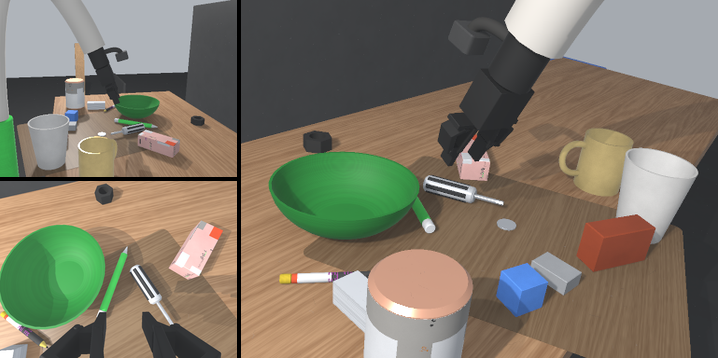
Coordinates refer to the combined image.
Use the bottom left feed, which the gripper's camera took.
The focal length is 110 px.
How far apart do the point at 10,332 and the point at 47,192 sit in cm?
33.2

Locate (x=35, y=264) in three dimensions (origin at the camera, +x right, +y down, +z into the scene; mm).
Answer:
(-160, -10, 215)

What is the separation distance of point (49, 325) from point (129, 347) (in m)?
0.13

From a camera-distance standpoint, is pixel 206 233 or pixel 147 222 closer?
pixel 206 233

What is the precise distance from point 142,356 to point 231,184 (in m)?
0.43

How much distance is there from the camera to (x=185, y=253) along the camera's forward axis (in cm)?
19.2

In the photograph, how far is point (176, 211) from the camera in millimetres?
260

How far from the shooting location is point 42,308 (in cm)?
18.9

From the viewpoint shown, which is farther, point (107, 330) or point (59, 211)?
point (59, 211)

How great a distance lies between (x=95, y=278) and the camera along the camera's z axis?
203 mm

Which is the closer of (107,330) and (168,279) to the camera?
(107,330)

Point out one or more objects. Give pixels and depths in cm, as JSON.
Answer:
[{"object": "marker", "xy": [113, 282], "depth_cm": 20.4}, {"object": "nut", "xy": [103, 191], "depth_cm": 27.6}, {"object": "box", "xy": [196, 250], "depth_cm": 19.3}, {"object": "pen", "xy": [25, 331], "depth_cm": 18.9}, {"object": "bowl", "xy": [51, 277], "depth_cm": 22.1}, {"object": "screwdriver", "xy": [148, 288], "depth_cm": 18.7}]

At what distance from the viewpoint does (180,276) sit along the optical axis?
21.5cm

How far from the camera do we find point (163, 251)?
232mm

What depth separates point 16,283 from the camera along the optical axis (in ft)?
0.62

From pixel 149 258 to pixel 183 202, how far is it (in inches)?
6.71

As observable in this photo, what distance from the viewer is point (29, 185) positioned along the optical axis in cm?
37.1

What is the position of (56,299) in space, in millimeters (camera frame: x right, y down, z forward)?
(-115, 55, 207)
